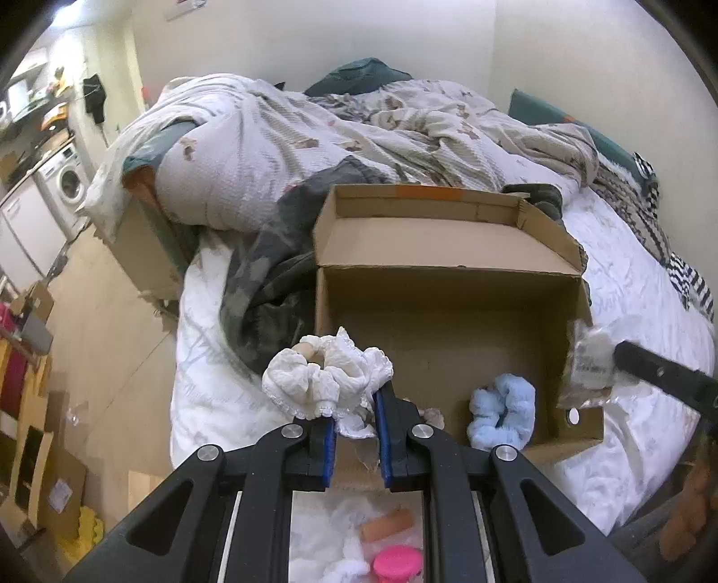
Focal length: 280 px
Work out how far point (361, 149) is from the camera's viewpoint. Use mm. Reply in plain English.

The camera is separated from point (361, 149) by 556mm.

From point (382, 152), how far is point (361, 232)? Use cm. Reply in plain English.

The distance separating point (382, 152) and point (361, 232) is roughly 31.5cm.

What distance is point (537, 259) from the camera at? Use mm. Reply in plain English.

Point (537, 259) lies at roughly 254mm from the camera.

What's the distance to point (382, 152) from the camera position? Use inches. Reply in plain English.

The estimated depth of point (382, 152) from the camera is 20.4in.

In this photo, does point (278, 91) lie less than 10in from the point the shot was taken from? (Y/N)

N

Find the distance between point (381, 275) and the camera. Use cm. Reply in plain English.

The distance between the lens and point (381, 275) is 24.4cm.

